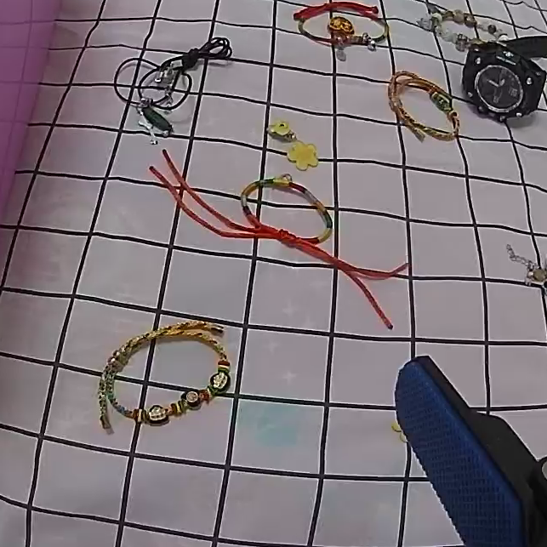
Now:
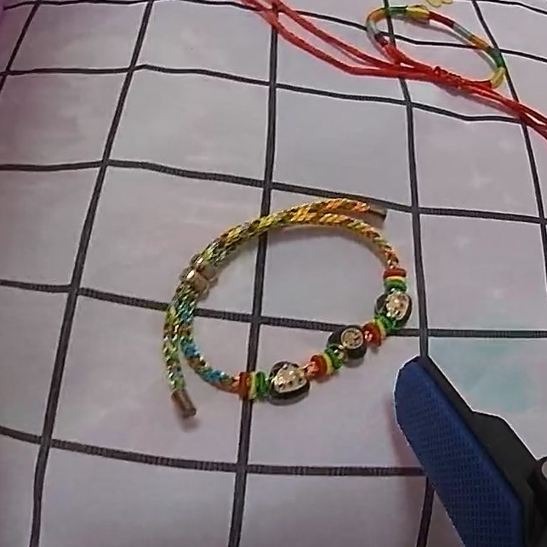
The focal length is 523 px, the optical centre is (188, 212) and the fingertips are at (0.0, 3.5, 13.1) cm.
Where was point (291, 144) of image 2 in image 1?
[175, 287]
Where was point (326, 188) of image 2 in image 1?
[191, 314]
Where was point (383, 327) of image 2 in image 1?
[211, 392]
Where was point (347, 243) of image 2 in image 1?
[199, 345]
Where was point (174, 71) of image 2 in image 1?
[113, 237]
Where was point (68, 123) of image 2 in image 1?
[54, 267]
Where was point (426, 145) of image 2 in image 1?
[260, 286]
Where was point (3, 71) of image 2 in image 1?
[16, 225]
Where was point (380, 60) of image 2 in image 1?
[243, 226]
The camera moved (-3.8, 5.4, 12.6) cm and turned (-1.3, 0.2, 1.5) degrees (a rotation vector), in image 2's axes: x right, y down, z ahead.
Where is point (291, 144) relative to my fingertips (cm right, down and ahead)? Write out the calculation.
Same point in image 1: (175, 287)
Lens distortion: small
With the camera's turn undone = (175, 287) rotated by (1.3, -0.2, -1.5) degrees = (175, 275)
Shift in y = 275 - 144 = 131 px
Pixels from centre = 275 - 212 = 63 px
Depth = (focal length × move down - pixels from centre × move ahead) / shift = (523 × 5.4 - 63 × 12.6) / 131 = (2824.2 - 793.8) / 131 = 2030.4 / 131 = 15.5 cm
Right of the camera = (x - centre x) × depth / focal length = (291 - 188) × 15.5 / 523 = 3.1 cm
Down from the camera = (y - centre y) × depth / focal length = (144 - 212) × 15.5 / 523 = -2.0 cm
Offset = (right, down, depth) - fingertips = (3.1, -2.0, 15.5) - (0.0, 3.5, 13.1) = (3.1, -5.5, 2.4) cm
Between the fingers? no
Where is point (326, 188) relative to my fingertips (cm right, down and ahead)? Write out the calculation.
Same point in image 1: (191, 314)
Lens distortion: small
With the camera's turn undone = (191, 314) rotated by (1.3, -0.2, -1.5) degrees = (192, 302)
Shift in x = 192 - 326 = -134 px
Pixels from centre = 192 - 188 = 4 px
Depth = (focal length × move right - pixels from centre × move ahead) / shift = (523 × (-3.8) - 4 × 12.6) / (-134) = (-1987.4 - 50.4) / (-134) = -2037.8 / (-134) = 15.2 cm
Right of the camera = (x - centre x) × depth / focal length = (326 - 188) × 15.2 / 523 = 4.0 cm
Down from the camera = (y - centre y) × depth / focal length = (188 - 212) × 15.2 / 523 = -0.7 cm
Offset = (right, down, depth) - fingertips = (4.0, -0.7, 15.2) - (0.0, 3.5, 13.1) = (4.0, -4.2, 2.1) cm
Between the fingers? no
